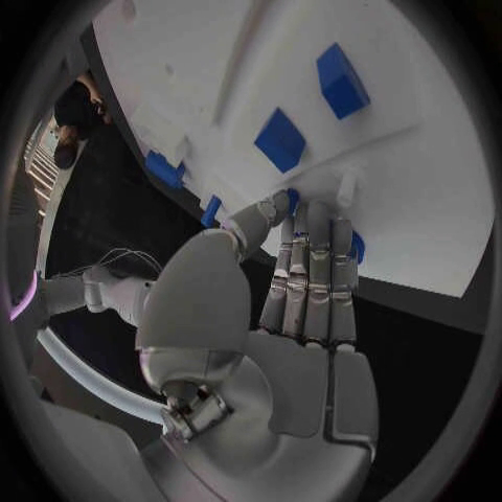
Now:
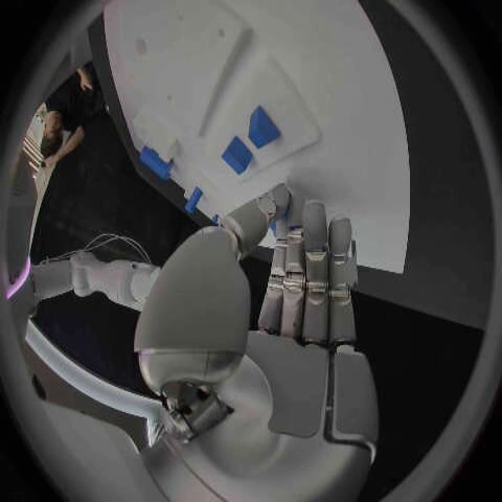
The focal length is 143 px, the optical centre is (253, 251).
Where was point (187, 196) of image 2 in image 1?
[204, 206]
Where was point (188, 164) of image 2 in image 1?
[202, 168]
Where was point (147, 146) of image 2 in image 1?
[153, 150]
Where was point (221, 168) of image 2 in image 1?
[246, 167]
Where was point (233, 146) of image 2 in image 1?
[275, 125]
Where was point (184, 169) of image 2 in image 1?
[198, 174]
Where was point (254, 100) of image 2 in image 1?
[322, 36]
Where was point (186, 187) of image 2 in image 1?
[202, 196]
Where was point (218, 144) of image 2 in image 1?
[244, 130]
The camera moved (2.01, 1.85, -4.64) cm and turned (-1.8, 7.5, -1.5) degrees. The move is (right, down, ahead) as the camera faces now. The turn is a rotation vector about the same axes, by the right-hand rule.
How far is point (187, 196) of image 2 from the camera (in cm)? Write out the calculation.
Same point in image 1: (204, 206)
Lens distortion: too large to triangulate
Depth ≈ 31.2 cm
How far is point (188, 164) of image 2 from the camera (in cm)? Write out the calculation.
Same point in image 1: (202, 168)
Lens distortion: too large to triangulate
Depth ≈ 20.1 cm
